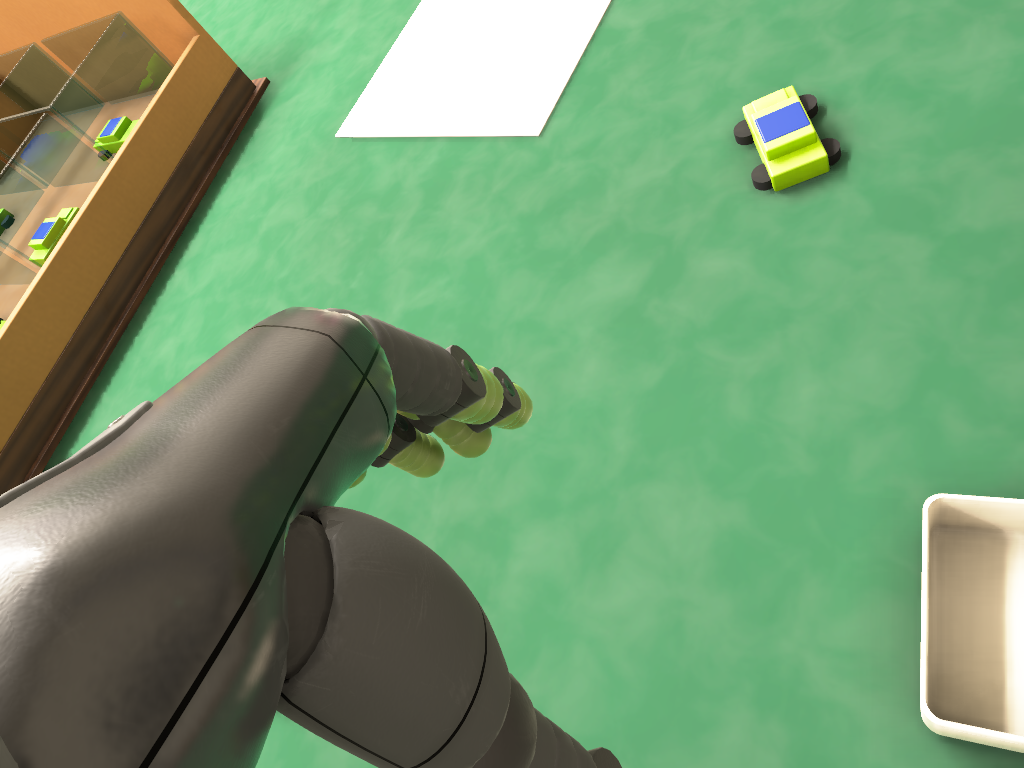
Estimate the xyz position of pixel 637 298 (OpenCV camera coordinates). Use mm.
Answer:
(108, -74, 621)

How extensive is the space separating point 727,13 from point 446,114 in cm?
33.6

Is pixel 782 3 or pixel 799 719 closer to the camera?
pixel 799 719

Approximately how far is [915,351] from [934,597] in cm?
16.7

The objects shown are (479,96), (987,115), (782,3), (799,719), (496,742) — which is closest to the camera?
(496,742)

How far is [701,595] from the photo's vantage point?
0.480 metres

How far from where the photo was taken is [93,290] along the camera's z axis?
95.9 cm

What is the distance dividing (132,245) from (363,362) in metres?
1.019

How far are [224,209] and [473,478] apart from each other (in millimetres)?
650

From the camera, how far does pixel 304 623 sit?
92 millimetres

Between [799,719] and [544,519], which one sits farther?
[544,519]

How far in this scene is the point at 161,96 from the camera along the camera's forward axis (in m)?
1.018

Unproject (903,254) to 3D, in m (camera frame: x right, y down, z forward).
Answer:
(0.288, -0.095, 0.531)

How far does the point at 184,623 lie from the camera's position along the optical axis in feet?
0.244

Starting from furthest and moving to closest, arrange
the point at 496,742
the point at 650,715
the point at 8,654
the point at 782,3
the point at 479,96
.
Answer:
1. the point at 479,96
2. the point at 782,3
3. the point at 650,715
4. the point at 496,742
5. the point at 8,654

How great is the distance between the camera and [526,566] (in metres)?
0.547

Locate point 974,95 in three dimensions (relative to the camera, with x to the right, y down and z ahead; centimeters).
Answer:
(36.4, -22.7, 56.8)

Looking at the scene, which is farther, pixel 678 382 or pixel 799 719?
pixel 678 382

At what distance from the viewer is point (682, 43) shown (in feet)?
2.473

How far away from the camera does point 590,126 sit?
756 mm

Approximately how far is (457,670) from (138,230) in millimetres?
1067

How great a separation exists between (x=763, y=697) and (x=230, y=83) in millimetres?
1104

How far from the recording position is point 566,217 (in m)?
0.708
